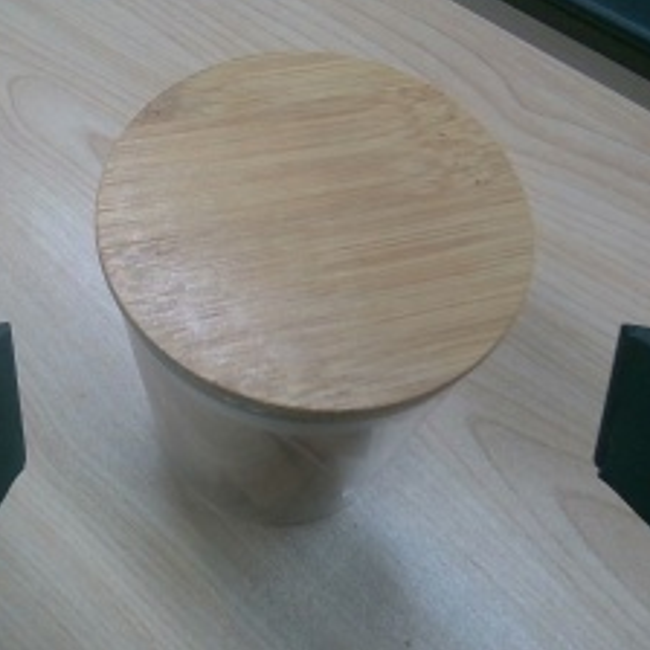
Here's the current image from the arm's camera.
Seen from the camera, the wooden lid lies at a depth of 4 in.
